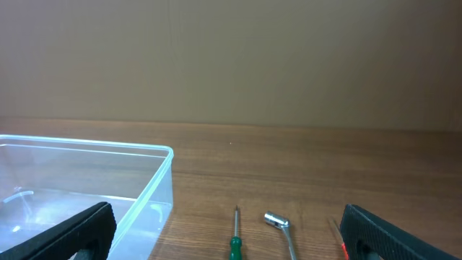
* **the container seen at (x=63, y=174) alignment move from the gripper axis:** left 10.6 inches; down 6.0 inches
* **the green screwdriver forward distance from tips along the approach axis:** 5.2 inches
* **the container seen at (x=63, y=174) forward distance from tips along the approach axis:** 9.3 inches
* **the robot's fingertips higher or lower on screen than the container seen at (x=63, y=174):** lower
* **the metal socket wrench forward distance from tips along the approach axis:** 6.6 inches
